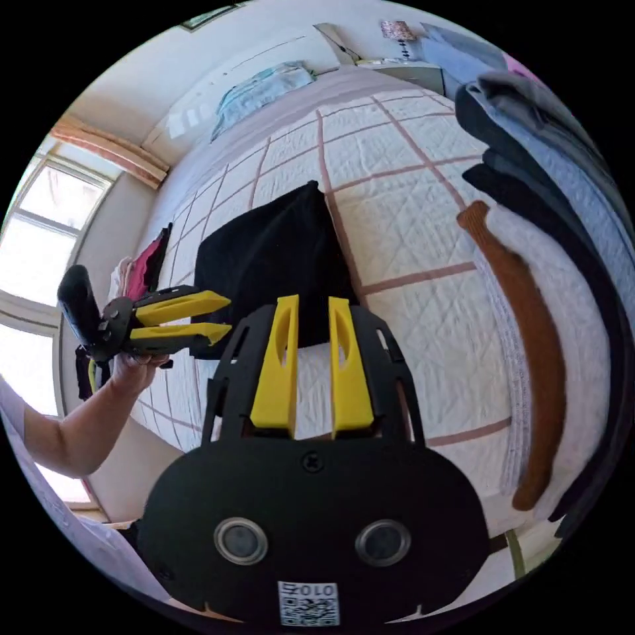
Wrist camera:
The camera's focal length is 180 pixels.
What is the depth value of point (415, 238)? I need it in m.
0.226
What's the z-distance of point (467, 364) from the camera? I need it in m.
0.178
Please determine how far apart point (371, 471) and point (456, 426) are. I need it in m.
0.218
Tell me the distance between point (467, 364) and point (318, 235). I need it in m.
0.266
Camera distance of point (440, 202)? I need it in m.
0.211
Find the distance between point (318, 235) and the camera. I need it in m.
0.253
What's the z-distance of point (418, 333) from the camera? I need it in m.
0.210
